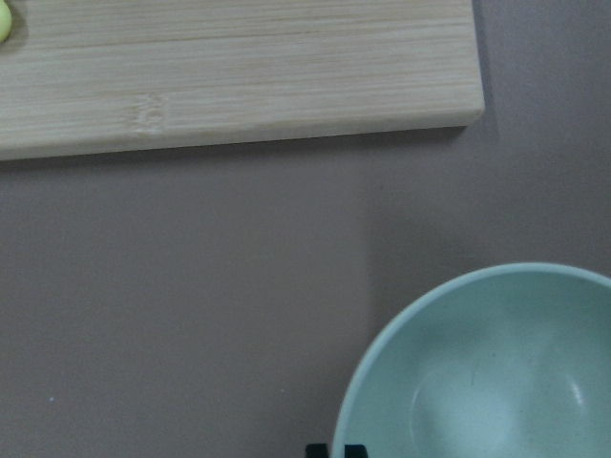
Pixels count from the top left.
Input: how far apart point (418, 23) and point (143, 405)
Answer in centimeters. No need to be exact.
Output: About 20 cm, straight-line.
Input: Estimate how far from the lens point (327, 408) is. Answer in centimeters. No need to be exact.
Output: The depth is 19 cm.
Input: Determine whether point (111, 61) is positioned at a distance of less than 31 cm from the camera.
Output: Yep
